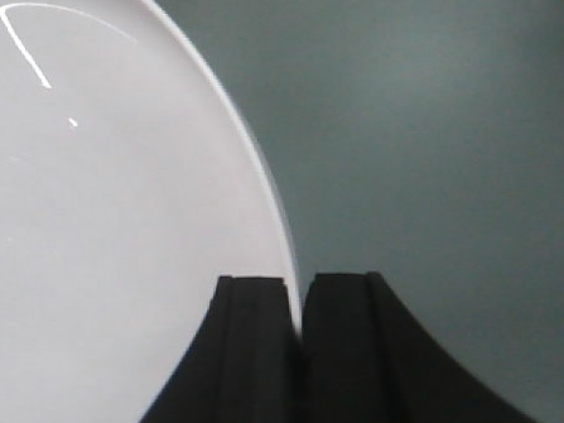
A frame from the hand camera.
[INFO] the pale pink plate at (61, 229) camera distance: 16.2 cm
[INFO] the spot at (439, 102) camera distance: 138.8 cm
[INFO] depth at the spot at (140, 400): 15.7 cm
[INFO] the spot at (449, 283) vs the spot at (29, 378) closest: the spot at (29, 378)
